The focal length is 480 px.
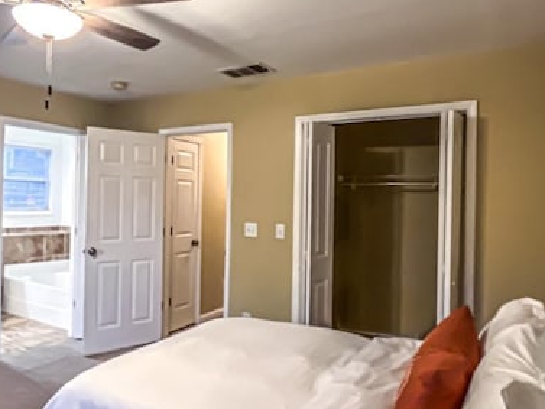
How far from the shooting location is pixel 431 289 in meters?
4.72

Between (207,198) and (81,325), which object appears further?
(207,198)

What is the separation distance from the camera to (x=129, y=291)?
4549 mm

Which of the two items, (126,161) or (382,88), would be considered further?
(126,161)

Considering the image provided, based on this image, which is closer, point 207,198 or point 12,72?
point 12,72

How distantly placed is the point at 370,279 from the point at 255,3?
328 centimetres

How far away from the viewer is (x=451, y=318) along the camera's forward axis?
2.14 meters

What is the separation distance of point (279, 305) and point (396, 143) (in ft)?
6.72

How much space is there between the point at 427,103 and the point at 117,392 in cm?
281

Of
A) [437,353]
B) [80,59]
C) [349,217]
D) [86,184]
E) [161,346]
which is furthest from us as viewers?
[349,217]

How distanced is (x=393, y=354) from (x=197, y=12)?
207 centimetres

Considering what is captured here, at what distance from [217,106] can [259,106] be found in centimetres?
45

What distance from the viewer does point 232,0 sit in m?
2.45

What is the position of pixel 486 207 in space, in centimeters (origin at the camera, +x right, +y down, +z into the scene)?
(145, 2, 332)

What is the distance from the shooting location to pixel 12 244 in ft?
20.1

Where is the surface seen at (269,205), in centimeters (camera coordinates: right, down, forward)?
(-3, 1, 418)

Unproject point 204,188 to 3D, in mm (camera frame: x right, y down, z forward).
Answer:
(-808, -188, 5576)

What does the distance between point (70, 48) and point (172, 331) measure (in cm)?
310

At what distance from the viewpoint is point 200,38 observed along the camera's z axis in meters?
3.03

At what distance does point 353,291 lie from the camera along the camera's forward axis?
16.7 feet

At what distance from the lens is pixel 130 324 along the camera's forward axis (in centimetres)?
455

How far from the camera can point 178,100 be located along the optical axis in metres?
4.66

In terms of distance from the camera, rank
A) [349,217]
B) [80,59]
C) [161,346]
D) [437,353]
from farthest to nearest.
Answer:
[349,217]
[80,59]
[161,346]
[437,353]
